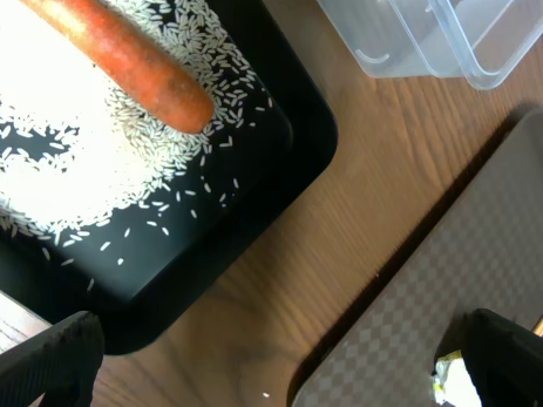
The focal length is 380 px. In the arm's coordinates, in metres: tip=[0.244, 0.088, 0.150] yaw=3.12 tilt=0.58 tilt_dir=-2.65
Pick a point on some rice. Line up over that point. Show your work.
Rice: pixel (43, 182)
Where the gripper would land: (152, 210)
Error right in the picture ≈ -0.055 m
Error up in the picture ≈ 0.021 m
Picture right, in the arm's axes = (cos(yaw), sin(yaw)) = (cos(3.12), sin(3.12)) = (-1.000, 0.022)
Picture up, in the arm's axes = (-sin(yaw), cos(yaw)) = (-0.022, -1.000)
Move = error right × picture right + error up × picture up = -0.055 × (-1.000, 0.022) + 0.021 × (-0.022, -1.000) = (0.055, -0.022) m
New position = tip + move = (0.244, 0.088) + (0.055, -0.022) = (0.299, 0.066) m
Length of the move = √(0.055² + (-0.022)²) = 0.059 m
Lined up to begin with (within 0.02 m)? 0.059 ≥ 0.02, so no
